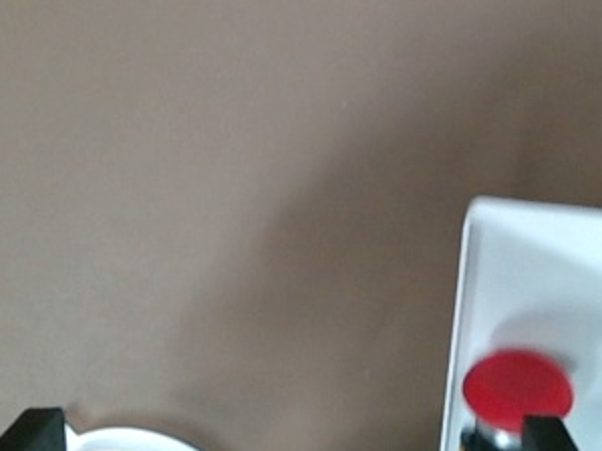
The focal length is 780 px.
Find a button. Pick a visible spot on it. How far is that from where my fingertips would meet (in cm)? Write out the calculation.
Where the fingertips would meet: at (300, 433), depth: about 16.4 cm
Button: at (516, 389), depth: about 27.0 cm
Ahead = object depth - fingertip depth = 27.0 - 16.4 = 10.6 cm
Right of the fingertips: about 6.8 cm
Down from the fingertips: about 2.3 cm
Straight-line distance = sqrt(ahead^2 + right^2 + down^2) = sqrt(10.6^2 + 6.8^2 + 2.3^2) = 12.8 cm
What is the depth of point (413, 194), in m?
0.434
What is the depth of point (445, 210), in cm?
43.5
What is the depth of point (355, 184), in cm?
43.7
